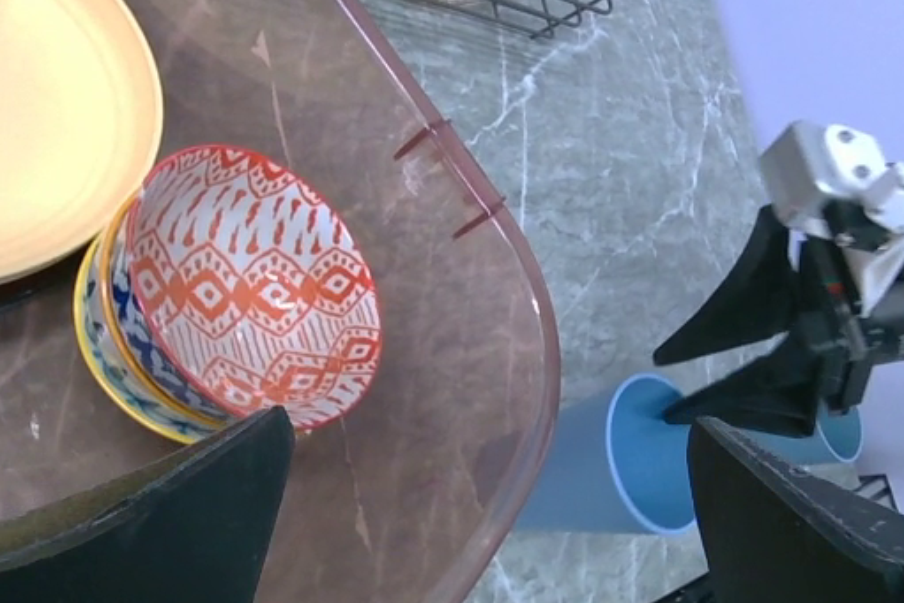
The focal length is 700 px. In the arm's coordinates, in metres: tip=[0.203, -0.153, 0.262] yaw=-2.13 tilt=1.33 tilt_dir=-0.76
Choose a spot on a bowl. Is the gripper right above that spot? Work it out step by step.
Bowl: at (252, 287)
Going straight down, the gripper lands at: (169, 525)
Offset right in the picture ~ -0.002 m
Offset up in the picture ~ 0.100 m
Picture right, in the arm's axes = (cos(yaw), sin(yaw)) = (cos(-2.13), sin(-2.13)) = (-0.531, -0.848)
Picture up, in the arm's axes = (-sin(yaw), cos(yaw)) = (0.848, -0.531)
Move = offset right * picture right + offset up * picture up = -0.002 * (-0.531, -0.848) + 0.100 * (0.848, -0.531) = (0.086, -0.051) m
New position = tip + move = (0.203, -0.153) + (0.086, -0.051) = (0.289, -0.204) m
Length of the move = sqrt(0.086**2 + (-0.051)**2) = 0.100 m
Lined up (within 0.02 m)? 0.100 >= 0.02, so no
